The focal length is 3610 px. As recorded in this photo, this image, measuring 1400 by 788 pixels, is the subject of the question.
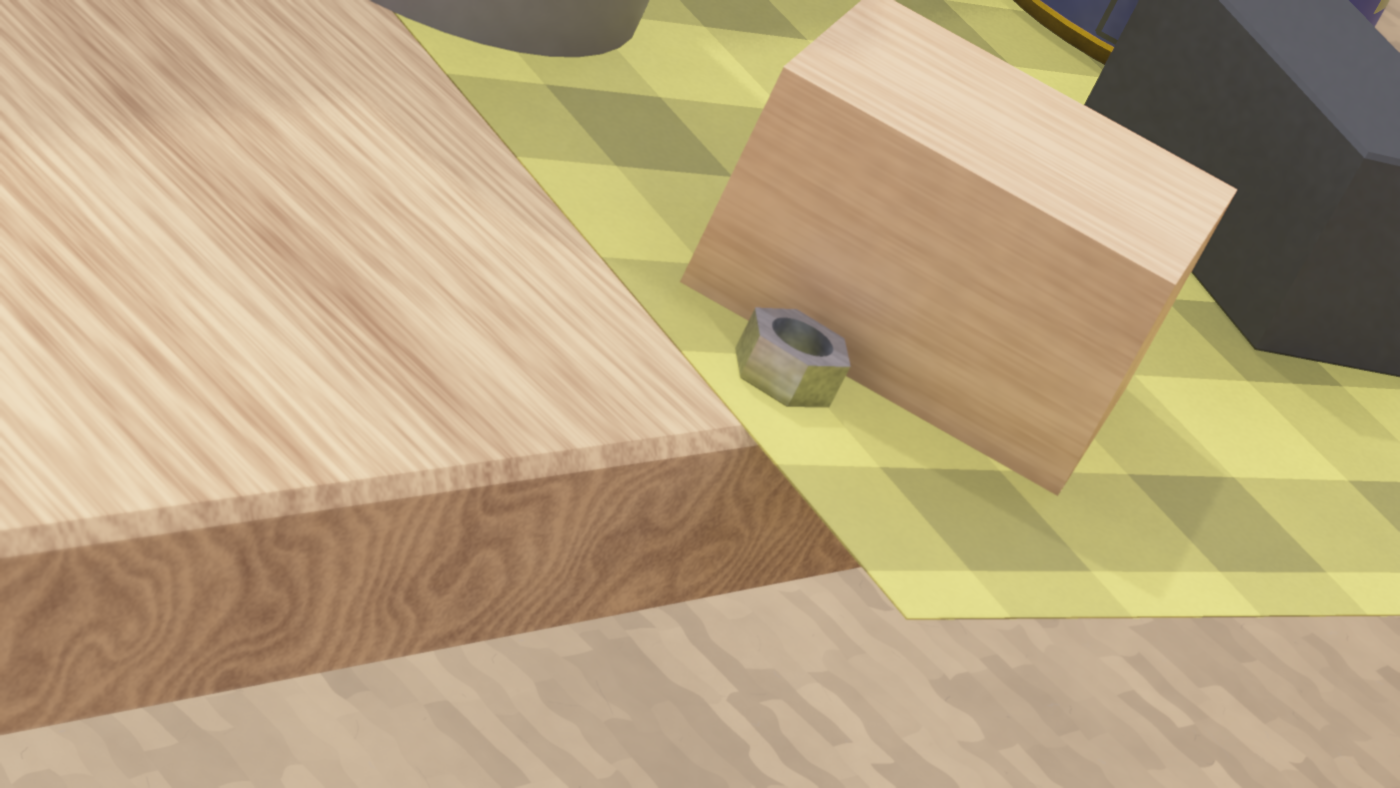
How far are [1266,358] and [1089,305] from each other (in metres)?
0.09

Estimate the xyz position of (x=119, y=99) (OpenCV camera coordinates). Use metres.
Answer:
(-0.074, -0.038, 0.460)

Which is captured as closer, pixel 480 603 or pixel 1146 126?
pixel 480 603

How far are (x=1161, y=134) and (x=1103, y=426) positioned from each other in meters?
0.09

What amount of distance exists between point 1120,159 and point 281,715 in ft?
5.13

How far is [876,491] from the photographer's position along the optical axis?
0.46 meters

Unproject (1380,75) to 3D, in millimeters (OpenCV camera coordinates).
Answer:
(106, -50, 562)

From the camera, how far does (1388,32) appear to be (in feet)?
13.01

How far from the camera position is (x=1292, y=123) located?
0.54 meters

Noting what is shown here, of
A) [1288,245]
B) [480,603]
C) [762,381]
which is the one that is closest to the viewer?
[480,603]

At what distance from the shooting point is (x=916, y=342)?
47.4 cm

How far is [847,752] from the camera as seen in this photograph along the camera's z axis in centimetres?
222.8

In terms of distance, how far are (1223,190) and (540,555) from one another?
118 millimetres

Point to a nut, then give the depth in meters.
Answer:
[792, 358], 0.461 meters

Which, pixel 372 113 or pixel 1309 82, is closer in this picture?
pixel 372 113

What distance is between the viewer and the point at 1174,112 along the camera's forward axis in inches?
22.39

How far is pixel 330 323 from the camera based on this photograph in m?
0.43

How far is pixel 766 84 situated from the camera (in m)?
0.55
